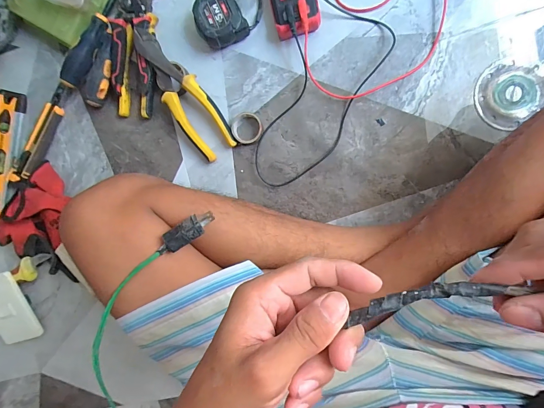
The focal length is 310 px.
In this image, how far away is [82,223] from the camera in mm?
336

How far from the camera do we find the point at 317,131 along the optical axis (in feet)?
1.455

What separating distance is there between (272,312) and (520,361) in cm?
24.9

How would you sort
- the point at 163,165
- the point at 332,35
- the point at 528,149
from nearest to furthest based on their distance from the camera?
the point at 528,149 < the point at 332,35 < the point at 163,165

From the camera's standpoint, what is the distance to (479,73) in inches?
16.06

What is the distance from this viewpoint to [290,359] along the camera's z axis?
0.162 metres

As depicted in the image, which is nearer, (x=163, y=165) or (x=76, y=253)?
(x=76, y=253)

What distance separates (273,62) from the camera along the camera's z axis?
44.3 cm

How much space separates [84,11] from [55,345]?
526mm

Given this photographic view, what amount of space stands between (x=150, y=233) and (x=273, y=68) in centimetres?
28.3

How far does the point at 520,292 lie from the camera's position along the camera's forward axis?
0.165m

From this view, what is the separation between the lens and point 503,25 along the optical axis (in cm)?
100.8

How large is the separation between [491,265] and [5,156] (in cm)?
66.4

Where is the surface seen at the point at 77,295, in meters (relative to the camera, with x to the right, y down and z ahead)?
(-0.325, 0.152, 0.519)

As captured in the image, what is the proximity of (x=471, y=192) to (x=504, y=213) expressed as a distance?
3.7 cm

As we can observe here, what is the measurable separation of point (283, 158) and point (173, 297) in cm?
24.0

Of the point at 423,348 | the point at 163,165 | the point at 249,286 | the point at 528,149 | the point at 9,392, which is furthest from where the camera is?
the point at 9,392

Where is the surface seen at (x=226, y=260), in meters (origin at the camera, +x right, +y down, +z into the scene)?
(-0.054, 0.068, 0.371)

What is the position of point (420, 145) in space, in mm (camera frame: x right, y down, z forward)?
(204, -80, 428)

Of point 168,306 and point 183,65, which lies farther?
point 183,65

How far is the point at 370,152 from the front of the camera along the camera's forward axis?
17.20 inches

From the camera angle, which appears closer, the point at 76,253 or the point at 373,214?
the point at 76,253

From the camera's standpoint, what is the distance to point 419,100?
421 millimetres
